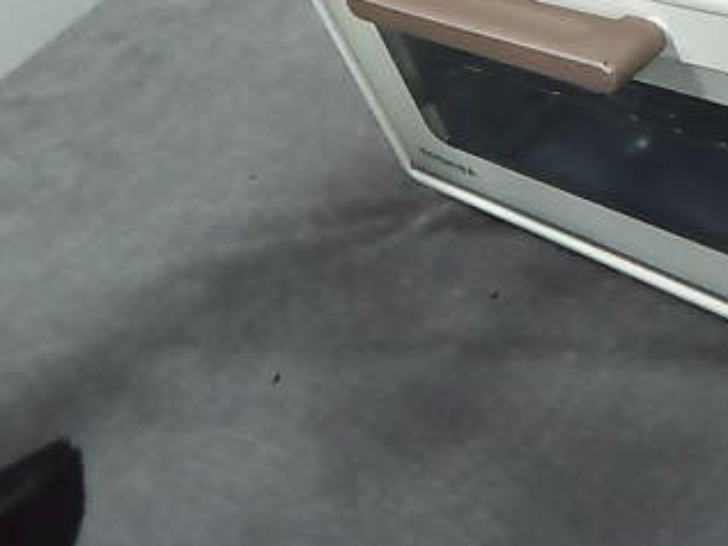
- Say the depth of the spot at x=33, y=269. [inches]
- 28.1 inches or so.
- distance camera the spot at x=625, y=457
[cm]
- About 43.9 centimetres from the camera.
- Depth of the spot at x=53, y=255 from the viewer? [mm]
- It's about 714 millimetres away.
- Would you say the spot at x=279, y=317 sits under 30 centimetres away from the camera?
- no
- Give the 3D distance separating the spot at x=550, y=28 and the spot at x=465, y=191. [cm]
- 22.2 centimetres or so.
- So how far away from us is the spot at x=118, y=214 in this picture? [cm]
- 71.4 centimetres.
